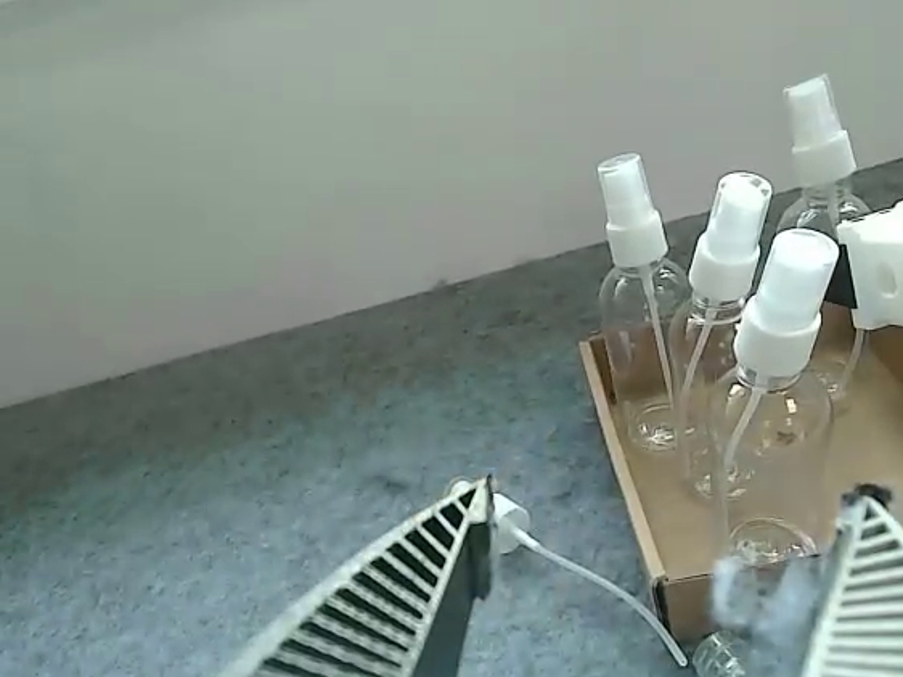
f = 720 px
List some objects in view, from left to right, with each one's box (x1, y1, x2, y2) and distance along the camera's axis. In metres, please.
- white spray nozzle: [448, 478, 688, 667], 0.325 m
- clear spray bottle: [598, 154, 689, 452], 0.298 m
- white spray nozzle: [598, 153, 668, 267], 0.283 m
- clear spray bottle: [670, 172, 771, 497], 0.246 m
- white spray nozzle: [689, 172, 773, 302], 0.245 m
- clear spray bottle: [707, 230, 839, 566], 0.234 m
- white spray nozzle: [734, 228, 839, 378], 0.207 m
- clear spray bottle: [776, 74, 869, 402], 0.289 m
- white spray nozzle: [784, 74, 856, 188], 0.286 m

